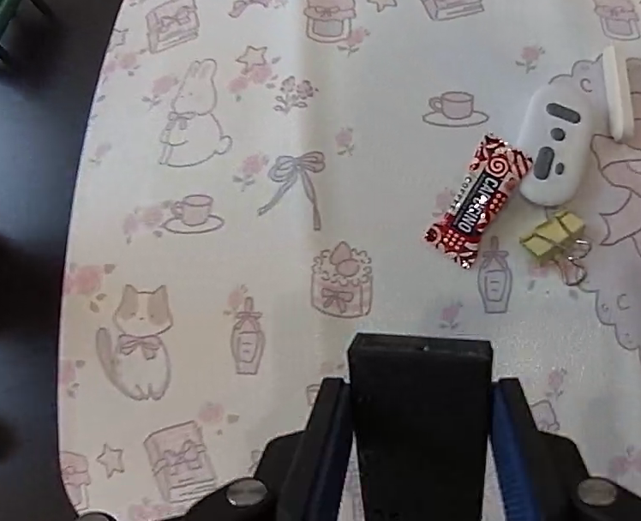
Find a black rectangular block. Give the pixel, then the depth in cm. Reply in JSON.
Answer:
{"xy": [420, 435], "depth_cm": 12.0}

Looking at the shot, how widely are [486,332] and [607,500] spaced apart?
18.9 centimetres

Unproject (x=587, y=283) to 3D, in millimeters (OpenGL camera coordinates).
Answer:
(137, -12, -249)

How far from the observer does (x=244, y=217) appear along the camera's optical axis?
11.17 inches

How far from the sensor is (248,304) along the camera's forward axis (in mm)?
274

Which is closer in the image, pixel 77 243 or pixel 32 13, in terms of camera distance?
pixel 77 243

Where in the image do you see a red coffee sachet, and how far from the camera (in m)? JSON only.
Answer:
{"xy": [476, 200], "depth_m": 0.252}

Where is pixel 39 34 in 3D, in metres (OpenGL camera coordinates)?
(-0.226, 0.169, -0.342)

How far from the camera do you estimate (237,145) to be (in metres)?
0.293

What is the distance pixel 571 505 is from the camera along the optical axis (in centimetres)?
7.0

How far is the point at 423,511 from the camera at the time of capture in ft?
0.418

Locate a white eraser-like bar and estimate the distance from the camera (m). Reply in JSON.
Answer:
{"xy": [615, 92], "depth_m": 0.253}

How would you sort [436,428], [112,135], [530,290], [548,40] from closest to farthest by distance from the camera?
[436,428], [530,290], [548,40], [112,135]

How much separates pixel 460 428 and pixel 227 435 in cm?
17.6

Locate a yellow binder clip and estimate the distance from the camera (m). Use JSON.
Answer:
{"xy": [552, 237], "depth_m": 0.246}

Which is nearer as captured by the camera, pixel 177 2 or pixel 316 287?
pixel 316 287

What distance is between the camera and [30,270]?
0.989 ft

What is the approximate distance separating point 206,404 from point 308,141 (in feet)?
0.492

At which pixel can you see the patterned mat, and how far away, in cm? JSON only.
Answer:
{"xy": [255, 49], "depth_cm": 30.4}

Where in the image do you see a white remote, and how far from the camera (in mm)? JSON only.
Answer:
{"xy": [552, 148], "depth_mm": 250}

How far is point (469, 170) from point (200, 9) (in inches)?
8.19

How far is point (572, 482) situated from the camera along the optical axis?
0.250 ft

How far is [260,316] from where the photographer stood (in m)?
0.272
